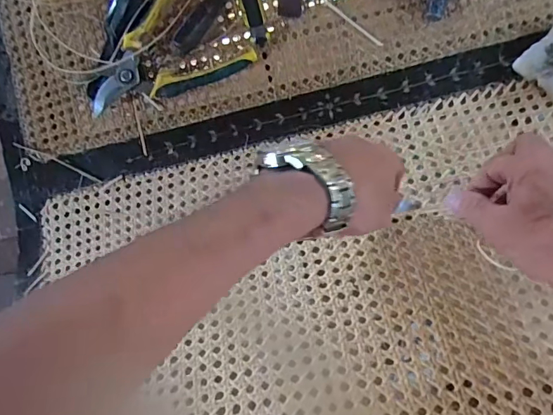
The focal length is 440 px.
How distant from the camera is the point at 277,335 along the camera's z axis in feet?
1.247

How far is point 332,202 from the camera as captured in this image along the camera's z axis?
10.40 inches

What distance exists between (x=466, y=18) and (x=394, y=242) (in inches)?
9.74

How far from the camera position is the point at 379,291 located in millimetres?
379

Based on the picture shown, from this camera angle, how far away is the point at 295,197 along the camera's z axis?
25.9 centimetres

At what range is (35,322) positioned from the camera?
0.639 feet

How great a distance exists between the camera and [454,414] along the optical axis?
1.059ft

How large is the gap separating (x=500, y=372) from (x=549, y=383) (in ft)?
0.105

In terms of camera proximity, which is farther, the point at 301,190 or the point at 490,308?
the point at 490,308

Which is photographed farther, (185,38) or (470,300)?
(185,38)

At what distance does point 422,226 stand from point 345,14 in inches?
9.44

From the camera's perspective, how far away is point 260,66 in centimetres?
47.3

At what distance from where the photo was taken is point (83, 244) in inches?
19.04

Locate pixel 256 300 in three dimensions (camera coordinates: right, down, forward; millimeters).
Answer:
(-18, 83, 398)

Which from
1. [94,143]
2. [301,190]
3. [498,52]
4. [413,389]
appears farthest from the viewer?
[94,143]

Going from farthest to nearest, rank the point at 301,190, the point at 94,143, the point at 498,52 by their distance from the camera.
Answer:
the point at 94,143 → the point at 498,52 → the point at 301,190

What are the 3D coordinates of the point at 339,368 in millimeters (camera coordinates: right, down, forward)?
(51, 129, 355)

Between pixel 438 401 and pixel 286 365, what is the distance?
4.68 inches

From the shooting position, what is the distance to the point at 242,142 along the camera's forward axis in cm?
48.0

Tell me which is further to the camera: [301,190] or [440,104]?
[440,104]

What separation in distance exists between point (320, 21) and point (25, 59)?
338 mm

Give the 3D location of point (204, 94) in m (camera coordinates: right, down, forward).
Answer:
(-0.078, -0.124, 0.483)

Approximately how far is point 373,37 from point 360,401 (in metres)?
0.351
